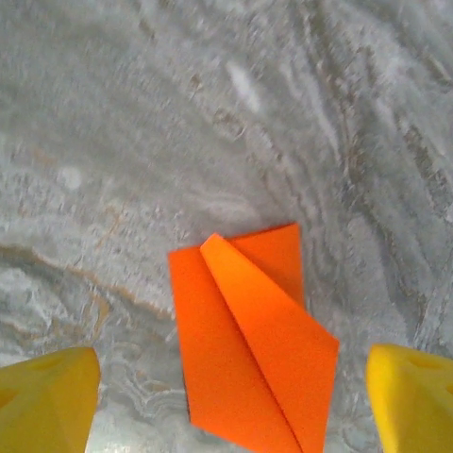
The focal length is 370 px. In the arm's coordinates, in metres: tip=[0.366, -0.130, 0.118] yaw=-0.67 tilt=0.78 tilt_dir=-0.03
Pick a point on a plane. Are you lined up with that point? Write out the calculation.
Plane: at (249, 349)
Spot straight below the gripper: (96, 300)
Offset right in the image ≈ 0.093 m
Offset up in the image ≈ -0.043 m
Image right, in the arm's axes = (cos(yaw), sin(yaw)) = (cos(-0.67), sin(-0.67)) = (0.784, -0.621)
Image up, in the arm's axes = (-sin(yaw), cos(yaw)) = (0.621, 0.784)
Move = offset right · image right + offset up · image up = 0.093 · (0.784, -0.621) + (-0.043) · (0.621, 0.784) = (0.046, -0.091) m
Target = tip + move = (0.366, -0.130) + (0.046, -0.091) = (0.412, -0.221) m
Distance to move = √(0.046² + (-0.091)²) = 0.102 m
Lined up (within 0.02 m)? 0.102 ≥ 0.02, so no
